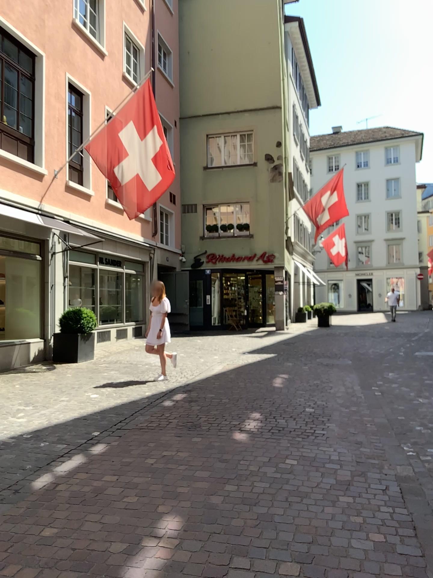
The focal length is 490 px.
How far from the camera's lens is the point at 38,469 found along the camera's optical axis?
3943 mm

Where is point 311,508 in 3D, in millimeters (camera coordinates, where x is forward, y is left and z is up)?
(3156, -610, -1433)

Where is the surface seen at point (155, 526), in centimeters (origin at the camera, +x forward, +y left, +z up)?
(288, 37, -141)

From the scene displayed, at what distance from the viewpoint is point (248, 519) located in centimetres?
297

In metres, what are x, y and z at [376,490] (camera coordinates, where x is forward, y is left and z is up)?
(3.47, -1.14, -1.45)

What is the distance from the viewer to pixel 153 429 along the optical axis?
493cm

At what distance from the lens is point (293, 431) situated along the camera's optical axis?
4.63 metres

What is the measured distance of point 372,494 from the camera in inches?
134

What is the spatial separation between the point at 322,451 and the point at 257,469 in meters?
0.68

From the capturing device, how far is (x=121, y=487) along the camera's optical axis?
351cm

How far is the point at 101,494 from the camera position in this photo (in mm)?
3389

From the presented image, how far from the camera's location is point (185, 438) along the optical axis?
15.1 ft

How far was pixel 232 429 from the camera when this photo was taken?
15.7 ft

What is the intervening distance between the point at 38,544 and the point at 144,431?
2.19 meters
